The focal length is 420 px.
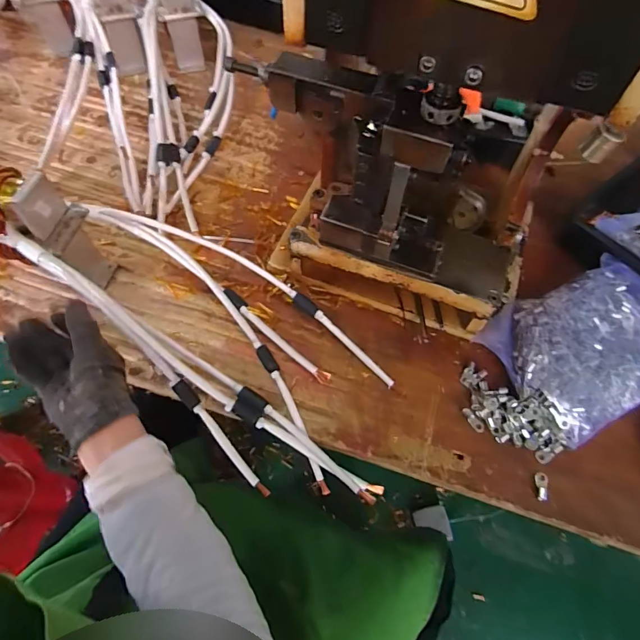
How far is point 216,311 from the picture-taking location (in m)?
0.525

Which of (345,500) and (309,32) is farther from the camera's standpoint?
(345,500)

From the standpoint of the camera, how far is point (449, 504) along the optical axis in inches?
40.88

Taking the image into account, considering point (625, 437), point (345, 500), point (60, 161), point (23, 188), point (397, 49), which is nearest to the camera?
point (397, 49)

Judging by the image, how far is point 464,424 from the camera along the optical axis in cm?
45.9

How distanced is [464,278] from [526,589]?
0.883 metres

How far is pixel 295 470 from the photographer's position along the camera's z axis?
1.117 m

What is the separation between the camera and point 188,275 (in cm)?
54.6

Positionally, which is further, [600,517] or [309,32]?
[600,517]

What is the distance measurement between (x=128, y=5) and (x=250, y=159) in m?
0.314

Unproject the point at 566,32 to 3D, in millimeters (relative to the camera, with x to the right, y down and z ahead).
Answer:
(140, -163, 240)

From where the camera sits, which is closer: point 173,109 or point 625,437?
point 625,437

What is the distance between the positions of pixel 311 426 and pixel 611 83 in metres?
0.375

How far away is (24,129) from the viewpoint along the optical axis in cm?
66.0

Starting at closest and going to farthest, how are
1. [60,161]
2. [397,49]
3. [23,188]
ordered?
[397,49]
[23,188]
[60,161]

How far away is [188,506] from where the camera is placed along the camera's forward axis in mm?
353

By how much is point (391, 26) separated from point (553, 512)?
0.444 metres

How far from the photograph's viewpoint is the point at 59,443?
109.0 centimetres

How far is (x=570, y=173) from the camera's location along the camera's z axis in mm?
652

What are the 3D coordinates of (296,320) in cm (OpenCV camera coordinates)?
(-2.9, 0.1, 51.8)

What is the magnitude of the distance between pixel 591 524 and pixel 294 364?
0.337 m

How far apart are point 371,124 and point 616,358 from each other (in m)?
0.364

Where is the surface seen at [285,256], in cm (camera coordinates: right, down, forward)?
(-4.5, -8.2, 55.0)
